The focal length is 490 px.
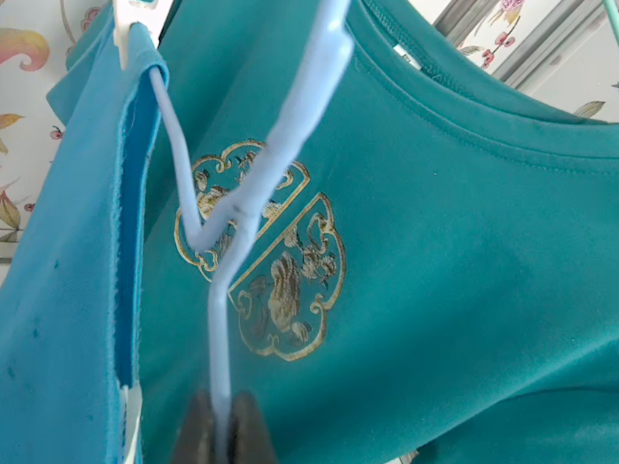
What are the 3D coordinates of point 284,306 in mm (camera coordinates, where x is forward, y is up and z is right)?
(353, -45, -20)

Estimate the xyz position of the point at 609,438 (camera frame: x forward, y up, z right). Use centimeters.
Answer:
(26.8, -8.4, 13.2)

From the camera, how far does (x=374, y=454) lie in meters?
0.337

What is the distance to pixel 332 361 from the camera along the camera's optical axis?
339 mm

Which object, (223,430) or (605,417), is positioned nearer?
(223,430)

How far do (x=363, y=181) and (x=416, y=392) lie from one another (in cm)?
11.6

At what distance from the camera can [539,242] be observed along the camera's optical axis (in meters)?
0.261

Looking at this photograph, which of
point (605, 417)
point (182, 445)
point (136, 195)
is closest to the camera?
point (182, 445)

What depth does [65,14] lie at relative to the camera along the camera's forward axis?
402 mm

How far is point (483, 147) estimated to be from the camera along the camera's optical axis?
0.855ft

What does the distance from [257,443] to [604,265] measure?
0.711 ft

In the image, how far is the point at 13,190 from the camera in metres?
0.540

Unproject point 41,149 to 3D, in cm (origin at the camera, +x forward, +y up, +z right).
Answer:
(51.4, 8.6, -30.6)

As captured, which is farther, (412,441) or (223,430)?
(412,441)

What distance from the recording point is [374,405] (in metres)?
0.331

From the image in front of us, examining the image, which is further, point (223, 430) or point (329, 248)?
point (329, 248)

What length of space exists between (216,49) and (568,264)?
23.7 cm

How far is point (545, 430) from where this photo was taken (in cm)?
28.5

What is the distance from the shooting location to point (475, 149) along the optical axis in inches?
10.36

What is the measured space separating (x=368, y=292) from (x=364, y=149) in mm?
80

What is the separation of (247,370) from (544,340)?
20.0 cm

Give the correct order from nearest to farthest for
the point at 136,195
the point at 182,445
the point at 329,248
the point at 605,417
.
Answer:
the point at 182,445
the point at 136,195
the point at 605,417
the point at 329,248

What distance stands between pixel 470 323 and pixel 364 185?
0.286 feet
